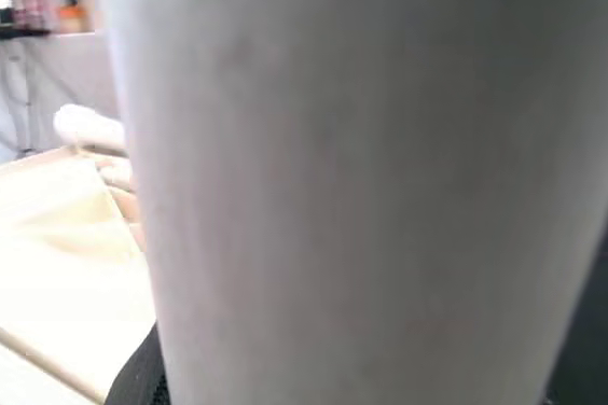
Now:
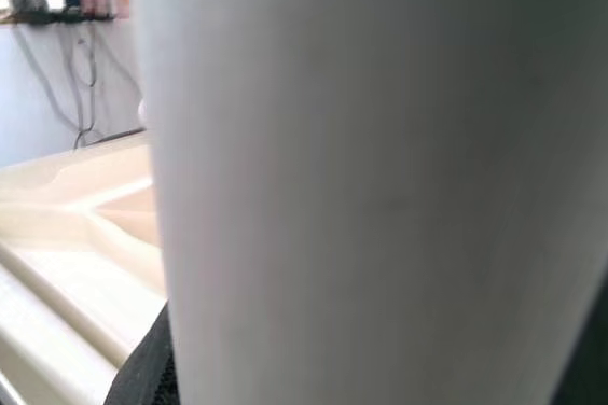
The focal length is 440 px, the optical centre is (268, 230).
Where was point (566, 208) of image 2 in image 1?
out of view
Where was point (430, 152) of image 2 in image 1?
out of view
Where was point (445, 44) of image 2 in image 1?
out of view
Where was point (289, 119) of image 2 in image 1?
out of view
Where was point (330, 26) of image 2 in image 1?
out of view
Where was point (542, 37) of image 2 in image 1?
out of view
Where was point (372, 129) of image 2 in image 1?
out of view
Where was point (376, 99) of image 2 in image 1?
out of view
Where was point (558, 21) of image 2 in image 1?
out of view
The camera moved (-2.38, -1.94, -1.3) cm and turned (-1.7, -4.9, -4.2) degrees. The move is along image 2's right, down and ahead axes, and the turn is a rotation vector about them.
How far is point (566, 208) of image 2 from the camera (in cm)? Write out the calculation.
Same point in image 1: out of view, so can't triangulate
Depth ≈ 4.7 cm
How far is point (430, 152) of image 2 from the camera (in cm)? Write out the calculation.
Same point in image 1: out of view, so can't triangulate
Depth ≈ 4.2 cm
